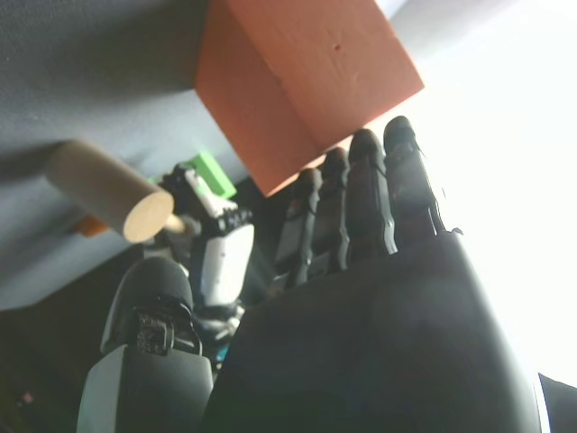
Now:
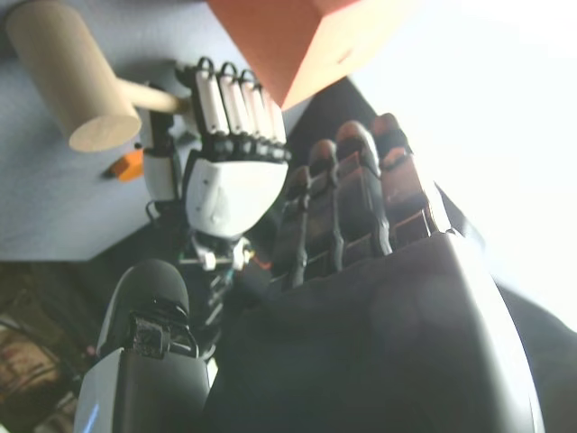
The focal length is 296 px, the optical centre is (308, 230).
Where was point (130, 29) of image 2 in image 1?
[121, 117]
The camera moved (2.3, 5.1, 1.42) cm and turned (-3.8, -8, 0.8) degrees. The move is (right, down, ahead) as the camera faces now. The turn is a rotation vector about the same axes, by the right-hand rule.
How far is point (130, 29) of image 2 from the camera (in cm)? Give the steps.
In image 1: (121, 117)
Lens distortion: small
Corrected for the turn = (121, 117) rotated by (3.8, 8, -0.8) degrees = (169, 106)
Shift in y = 106 − 29 = 77 px
Pixels from centre = 106 − 230 = -124 px
Depth = (focal length × move down − pixels from centre × move ahead) / shift = (296 × 5.1 − (-124) × 1.42) / 77 = (1509.6 − (-176.08)) / 77 = 1685.68 / 77 = 21.9 cm
